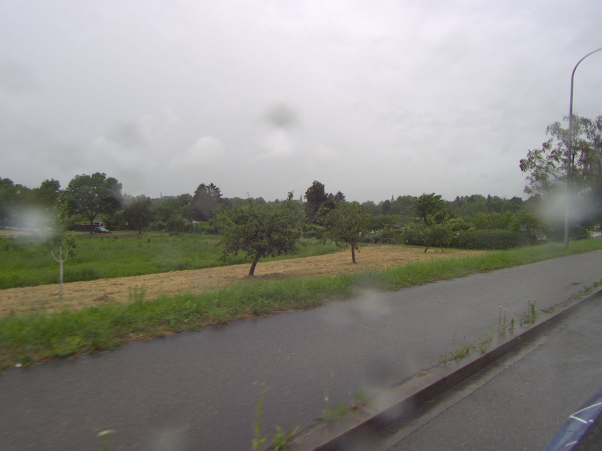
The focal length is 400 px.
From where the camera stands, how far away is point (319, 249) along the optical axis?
45.1 m

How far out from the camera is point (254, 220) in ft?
66.4

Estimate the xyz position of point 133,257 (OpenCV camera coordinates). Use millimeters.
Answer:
(-14850, 2763, 34101)

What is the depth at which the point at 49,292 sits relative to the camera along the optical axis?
1805 cm

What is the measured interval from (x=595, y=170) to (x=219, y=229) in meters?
46.1

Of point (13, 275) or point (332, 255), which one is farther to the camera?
point (332, 255)

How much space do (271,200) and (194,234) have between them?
56604mm

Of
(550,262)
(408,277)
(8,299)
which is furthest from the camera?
(8,299)

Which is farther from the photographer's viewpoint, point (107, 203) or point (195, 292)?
point (107, 203)

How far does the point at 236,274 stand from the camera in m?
25.1

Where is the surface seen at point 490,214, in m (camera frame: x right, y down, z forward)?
(22.85, -1.35, 50.87)

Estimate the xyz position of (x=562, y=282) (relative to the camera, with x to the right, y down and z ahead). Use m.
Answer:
(5.83, 1.23, 9.58)

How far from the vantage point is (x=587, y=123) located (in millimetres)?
48658

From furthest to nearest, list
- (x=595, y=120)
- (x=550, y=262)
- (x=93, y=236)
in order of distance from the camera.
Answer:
(x=93, y=236)
(x=595, y=120)
(x=550, y=262)

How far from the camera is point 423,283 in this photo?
8245 millimetres

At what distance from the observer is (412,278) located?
845 cm

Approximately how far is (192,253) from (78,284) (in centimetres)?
1576

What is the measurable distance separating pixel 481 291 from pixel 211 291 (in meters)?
11.0

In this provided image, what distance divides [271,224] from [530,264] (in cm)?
1131

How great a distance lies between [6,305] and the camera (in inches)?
561

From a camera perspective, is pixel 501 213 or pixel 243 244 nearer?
pixel 243 244

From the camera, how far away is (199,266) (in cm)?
3208

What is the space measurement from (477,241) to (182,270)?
32617 millimetres
